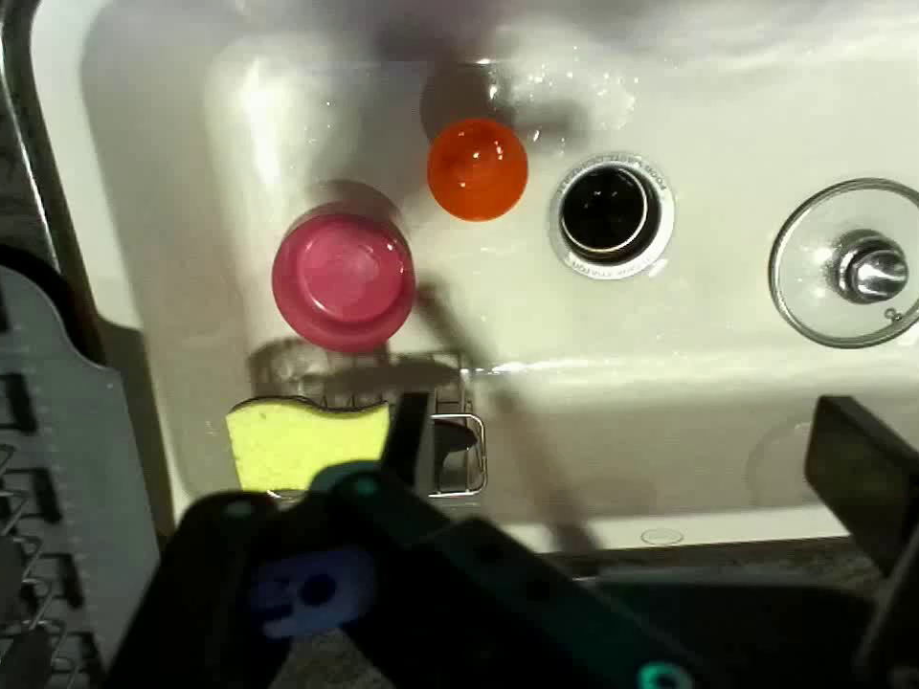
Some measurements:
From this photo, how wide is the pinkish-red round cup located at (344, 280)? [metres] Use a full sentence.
The pinkish-red round cup located at (344, 280) measures 0.123 metres across.
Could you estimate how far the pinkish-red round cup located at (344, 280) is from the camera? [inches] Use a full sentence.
The estimated depth of the pinkish-red round cup located at (344, 280) from the camera is 25.0 inches.
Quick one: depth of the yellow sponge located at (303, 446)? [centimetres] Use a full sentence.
From the viewpoint of this photo, the yellow sponge located at (303, 446) is 50.5 centimetres away.
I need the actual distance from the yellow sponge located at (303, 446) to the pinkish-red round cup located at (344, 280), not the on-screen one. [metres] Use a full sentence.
Between the yellow sponge located at (303, 446) and the pinkish-red round cup located at (344, 280), the distance is 0.185 metres.
